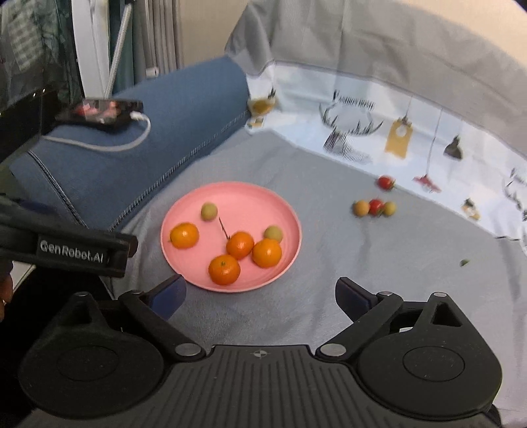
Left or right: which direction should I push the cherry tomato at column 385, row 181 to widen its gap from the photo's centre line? right
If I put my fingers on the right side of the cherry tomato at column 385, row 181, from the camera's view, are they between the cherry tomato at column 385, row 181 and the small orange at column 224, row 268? no
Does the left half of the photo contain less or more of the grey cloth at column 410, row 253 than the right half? less
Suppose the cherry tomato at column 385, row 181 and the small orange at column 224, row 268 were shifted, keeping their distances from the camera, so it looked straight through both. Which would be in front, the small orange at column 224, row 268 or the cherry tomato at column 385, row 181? the small orange
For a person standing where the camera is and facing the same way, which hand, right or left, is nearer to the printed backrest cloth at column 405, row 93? right
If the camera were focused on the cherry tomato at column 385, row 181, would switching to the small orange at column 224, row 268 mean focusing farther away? no
